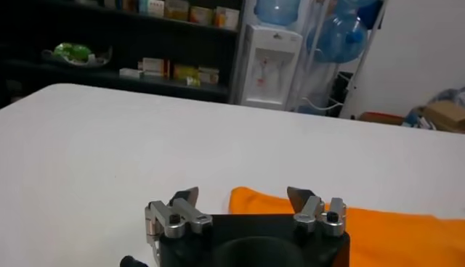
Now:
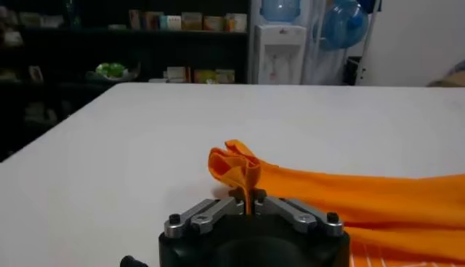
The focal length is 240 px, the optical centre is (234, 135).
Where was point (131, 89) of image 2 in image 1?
[70, 96]
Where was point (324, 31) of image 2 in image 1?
[320, 42]
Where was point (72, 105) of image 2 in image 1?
[23, 87]
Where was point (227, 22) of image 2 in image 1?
[216, 16]
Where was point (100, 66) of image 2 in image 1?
[61, 46]
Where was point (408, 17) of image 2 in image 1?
[403, 39]
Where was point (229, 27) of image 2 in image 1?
[219, 23]
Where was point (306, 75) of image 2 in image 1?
[295, 85]
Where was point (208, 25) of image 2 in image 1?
[194, 16]
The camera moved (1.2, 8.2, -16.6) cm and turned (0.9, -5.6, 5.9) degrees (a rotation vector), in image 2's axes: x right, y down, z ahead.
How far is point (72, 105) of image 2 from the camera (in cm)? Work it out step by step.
Same point in image 1: (23, 87)
Lens distortion: small
Corrected for the turn = (23, 87) rotated by (-0.9, 5.6, -5.9) degrees = (59, 113)
Shift in x = 59 − 72 = -13 px
Pixels from centre = 59 − 234 = -175 px
Depth = (focal length × move right − pixels from centre × move ahead) ÷ shift = (240 × 1.2 − (-175) × (-16.6)) ÷ (-13) = (288 − 2905) ÷ (-13) = -2617 ÷ (-13) = 201.3 cm
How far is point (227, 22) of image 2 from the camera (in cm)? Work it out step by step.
Same point in image 1: (216, 16)
Lens distortion: small
Corrected for the turn = (216, 16) rotated by (-0.9, 5.6, -5.9) degrees = (228, 22)
Shift in x = 228 − 227 = 1 px, too small to triangulate
Estimated depth ≈ 167.1 cm
